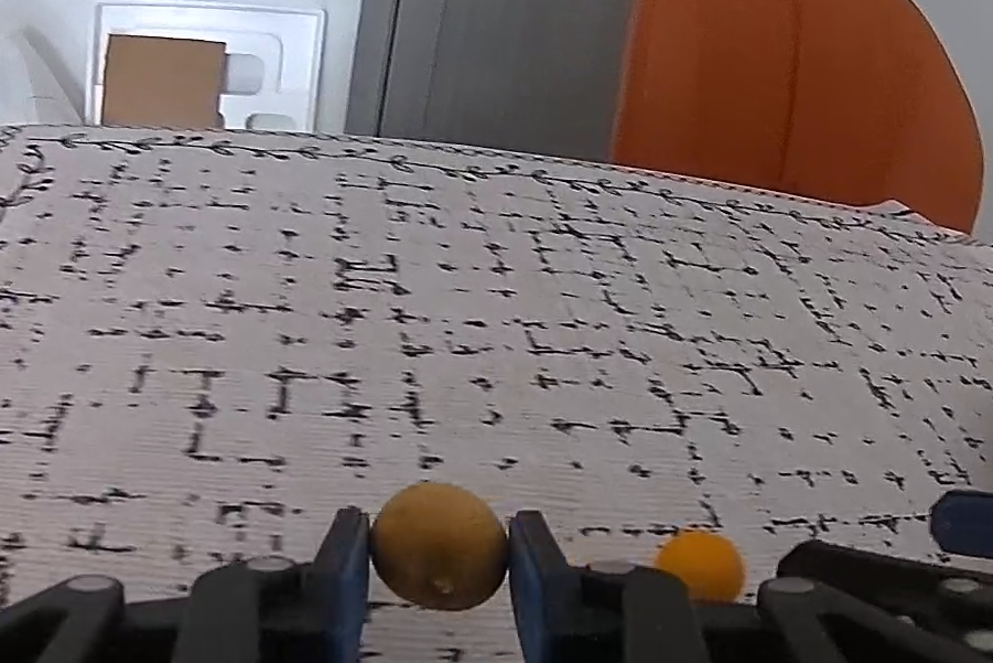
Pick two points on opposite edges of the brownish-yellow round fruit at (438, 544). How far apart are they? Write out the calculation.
Real span ≈ 2.3 cm
Endpoints: (438, 483), (438, 609)
Span in the image = 609 − 483 = 126 px
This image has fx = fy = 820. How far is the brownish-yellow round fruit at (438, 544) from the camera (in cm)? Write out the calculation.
Distance from the camera = focal length × real span / span in the image = 820 × 2.3 / 126 = 15.0 cm
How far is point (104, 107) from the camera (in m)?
1.496
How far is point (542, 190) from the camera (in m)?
0.426
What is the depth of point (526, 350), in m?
0.294
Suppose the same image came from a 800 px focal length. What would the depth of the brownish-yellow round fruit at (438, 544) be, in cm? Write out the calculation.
Distance from the camera = focal length × real span / span in the image = 800 × 2.3 / 126 = 14.6 cm
